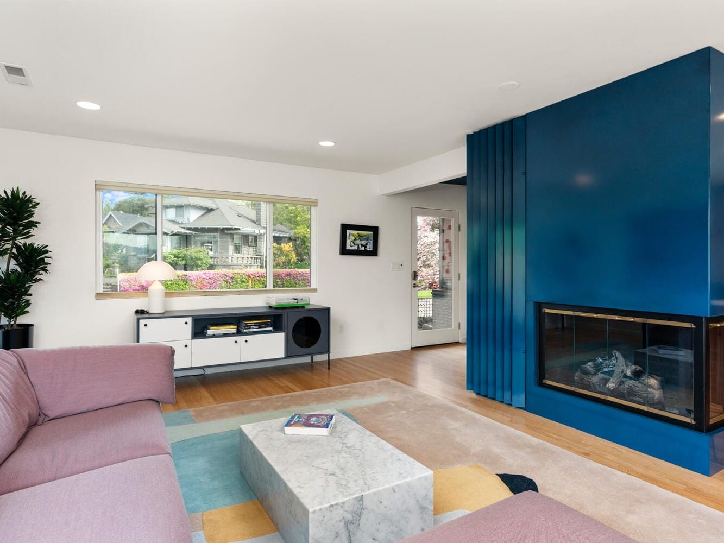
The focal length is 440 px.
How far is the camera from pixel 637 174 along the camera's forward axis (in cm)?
279

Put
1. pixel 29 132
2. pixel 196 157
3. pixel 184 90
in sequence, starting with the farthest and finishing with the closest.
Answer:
pixel 196 157 > pixel 29 132 > pixel 184 90

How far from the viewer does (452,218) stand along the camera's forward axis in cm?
662

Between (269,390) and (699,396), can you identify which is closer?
(699,396)

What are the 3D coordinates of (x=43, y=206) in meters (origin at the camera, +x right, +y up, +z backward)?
(-2.89, 0.59, -3.98)

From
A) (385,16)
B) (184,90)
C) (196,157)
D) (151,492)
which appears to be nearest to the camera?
(151,492)

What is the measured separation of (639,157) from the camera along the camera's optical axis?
9.13 ft

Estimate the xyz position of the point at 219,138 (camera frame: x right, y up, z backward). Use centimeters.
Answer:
(-137, 127, -420)

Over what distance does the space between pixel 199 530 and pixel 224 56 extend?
2.49 m

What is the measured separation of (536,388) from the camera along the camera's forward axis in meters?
3.49

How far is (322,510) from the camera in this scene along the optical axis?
1.57 metres

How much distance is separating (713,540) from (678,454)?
0.82 m

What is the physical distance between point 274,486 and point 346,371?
3021mm

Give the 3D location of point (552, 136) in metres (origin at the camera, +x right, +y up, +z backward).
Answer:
(1.46, 1.03, -3.35)

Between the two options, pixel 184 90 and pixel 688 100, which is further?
pixel 184 90

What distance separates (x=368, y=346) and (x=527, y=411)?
2585mm

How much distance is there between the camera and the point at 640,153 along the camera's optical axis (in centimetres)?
278

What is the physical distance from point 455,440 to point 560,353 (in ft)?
3.67

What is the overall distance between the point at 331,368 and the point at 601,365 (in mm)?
2862

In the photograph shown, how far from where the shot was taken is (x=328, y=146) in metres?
4.48

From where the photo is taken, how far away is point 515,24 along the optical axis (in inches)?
88.1

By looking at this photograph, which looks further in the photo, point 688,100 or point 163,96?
point 163,96

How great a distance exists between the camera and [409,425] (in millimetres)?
3186
